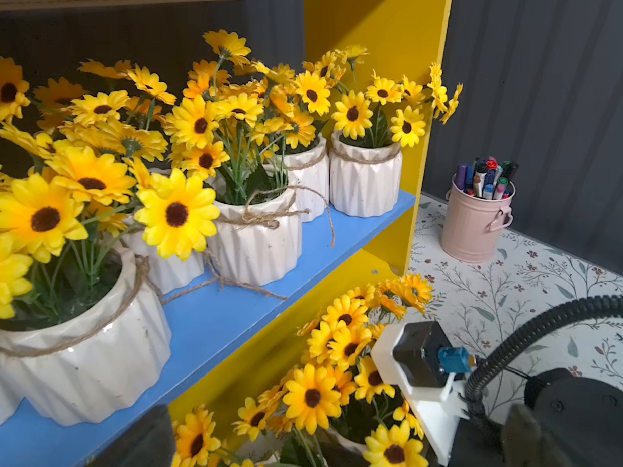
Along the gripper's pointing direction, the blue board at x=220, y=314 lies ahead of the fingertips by 0.168 metres.
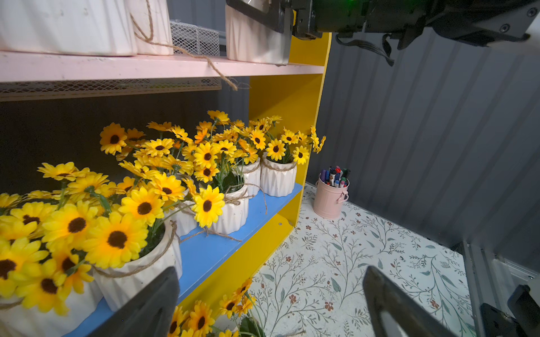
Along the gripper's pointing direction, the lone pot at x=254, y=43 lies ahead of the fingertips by 0.209 metres.
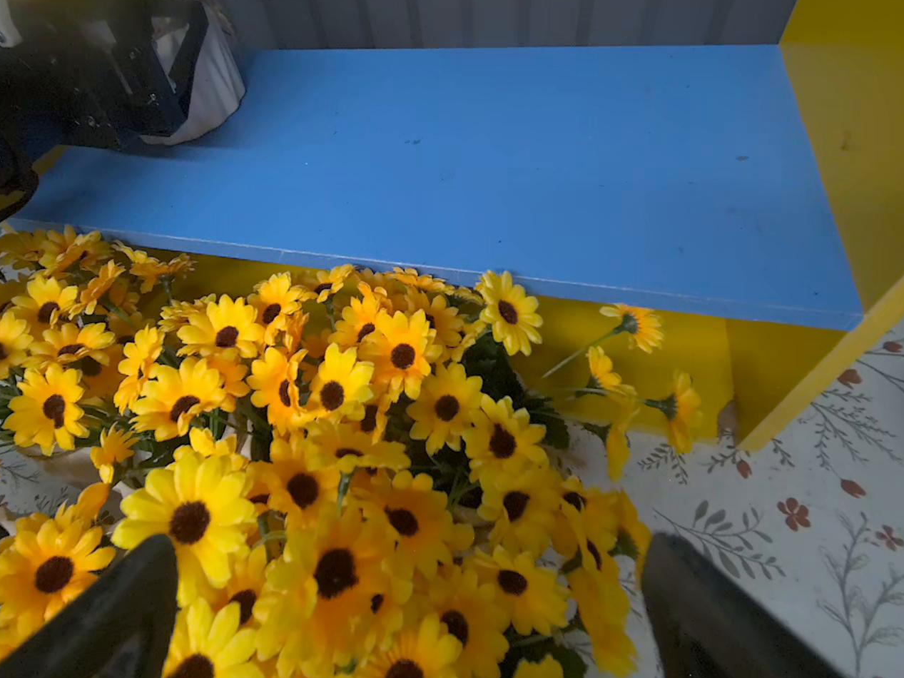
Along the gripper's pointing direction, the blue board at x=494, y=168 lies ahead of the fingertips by 0.222 metres.
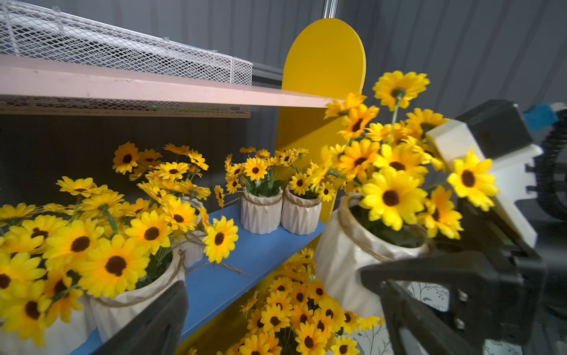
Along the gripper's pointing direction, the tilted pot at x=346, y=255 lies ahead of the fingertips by 0.051 metres.
